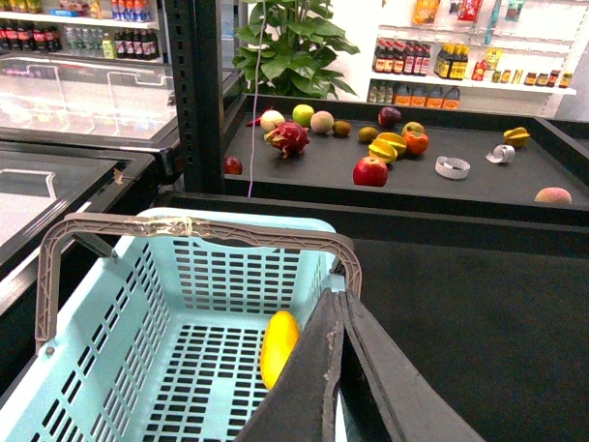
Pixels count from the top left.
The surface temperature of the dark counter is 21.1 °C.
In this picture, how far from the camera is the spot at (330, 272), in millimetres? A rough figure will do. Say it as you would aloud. four hundred sixty-five millimetres
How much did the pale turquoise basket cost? Can't tell from the photo.
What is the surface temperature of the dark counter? 21.1 °C.
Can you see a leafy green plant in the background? Yes, there is a leafy green plant in the background.
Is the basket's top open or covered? Open.
